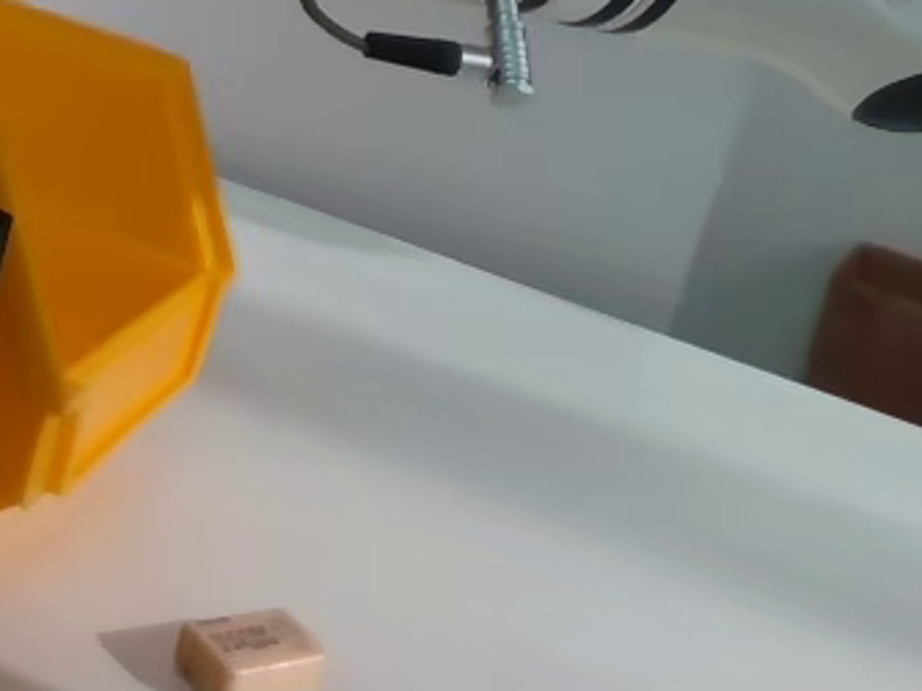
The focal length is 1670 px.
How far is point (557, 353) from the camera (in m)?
0.738
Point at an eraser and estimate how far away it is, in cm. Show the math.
Position in the image: (260, 659)
Edges: (183, 671), (319, 650)
Size in pixels = sqrt((319 - 183)^2 + (671 - 650)^2) = 138 px
Real size ≈ 3.4 cm
Distance = focal length * real size / size in pixels = 1670 * 3.4 / 138 = 41.1 cm
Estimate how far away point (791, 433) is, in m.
0.719
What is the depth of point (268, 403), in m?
0.596
